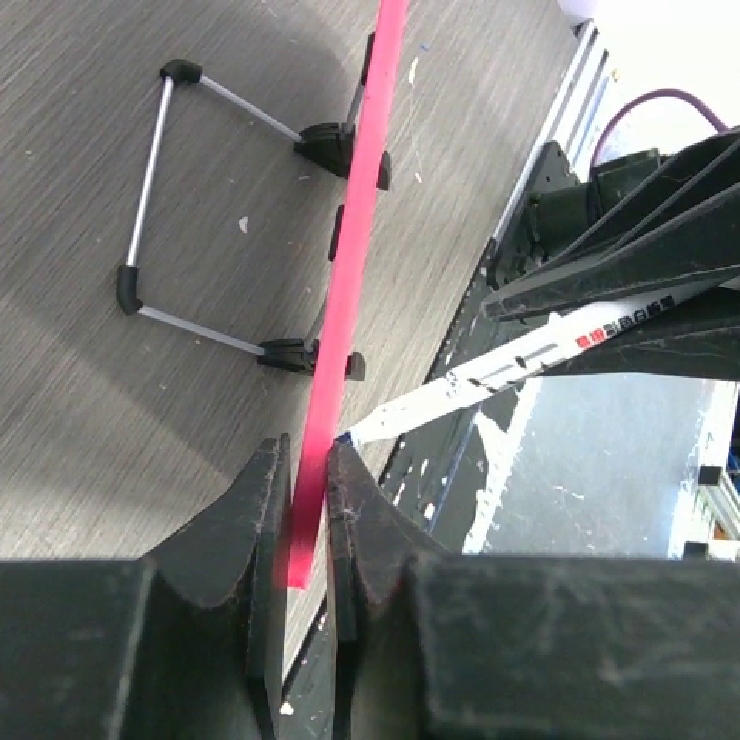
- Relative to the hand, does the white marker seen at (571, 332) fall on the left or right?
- right
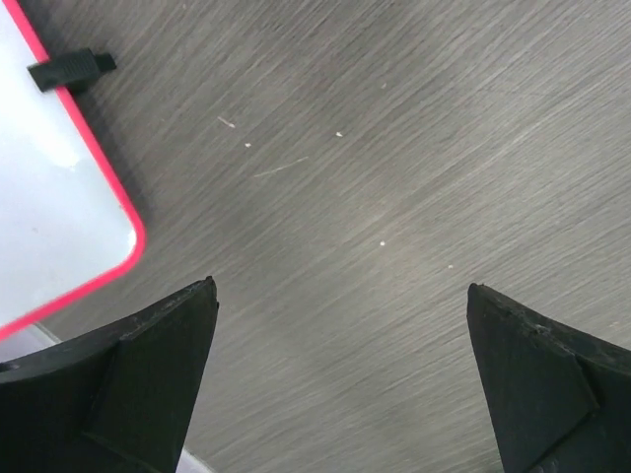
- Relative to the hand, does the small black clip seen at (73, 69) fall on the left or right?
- left
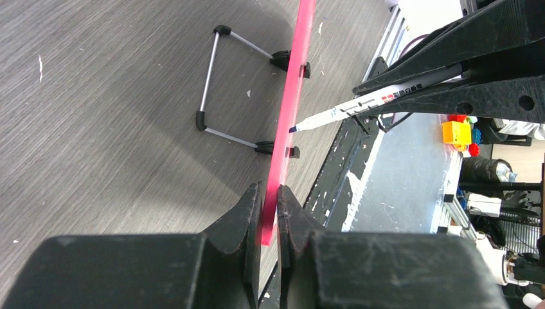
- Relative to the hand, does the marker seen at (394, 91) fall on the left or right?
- right
